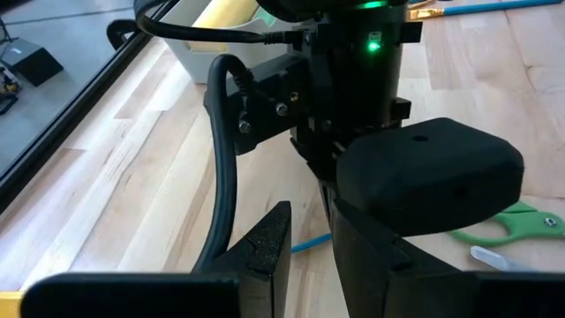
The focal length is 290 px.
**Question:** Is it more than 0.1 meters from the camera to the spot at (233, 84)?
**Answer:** Yep

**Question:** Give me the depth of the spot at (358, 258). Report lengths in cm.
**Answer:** 7.6 centimeters

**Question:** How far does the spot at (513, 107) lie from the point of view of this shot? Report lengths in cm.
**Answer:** 26.1 centimeters

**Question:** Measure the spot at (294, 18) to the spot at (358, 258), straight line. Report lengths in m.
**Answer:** 0.123 meters

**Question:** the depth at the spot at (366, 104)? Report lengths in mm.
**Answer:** 152 millimeters

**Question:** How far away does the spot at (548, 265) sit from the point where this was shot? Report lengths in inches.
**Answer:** 7.1 inches

